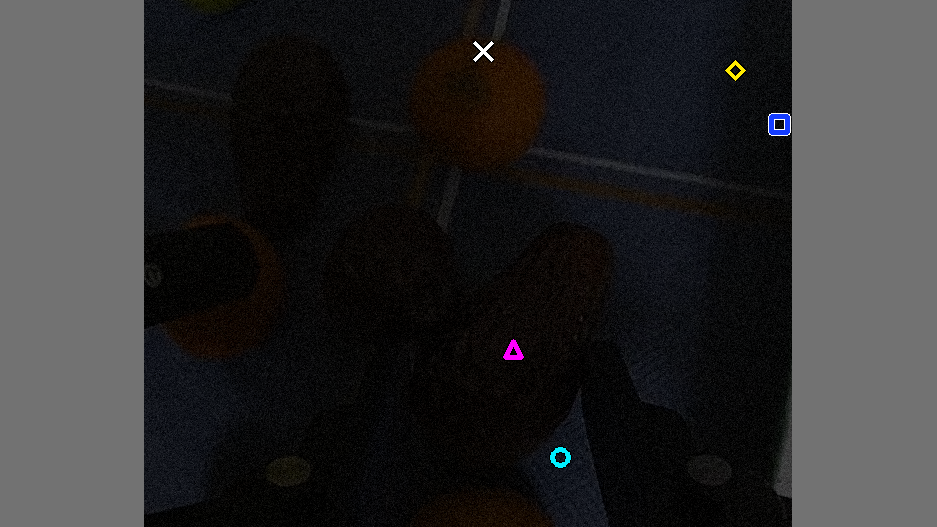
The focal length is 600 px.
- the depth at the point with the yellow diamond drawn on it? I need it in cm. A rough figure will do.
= 15
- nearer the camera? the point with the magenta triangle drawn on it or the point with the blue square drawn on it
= point with the magenta triangle drawn on it
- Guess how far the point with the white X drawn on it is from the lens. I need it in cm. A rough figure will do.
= 14
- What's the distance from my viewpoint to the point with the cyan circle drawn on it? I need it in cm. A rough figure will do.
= 14
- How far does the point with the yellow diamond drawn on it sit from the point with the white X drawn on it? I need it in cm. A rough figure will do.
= 7
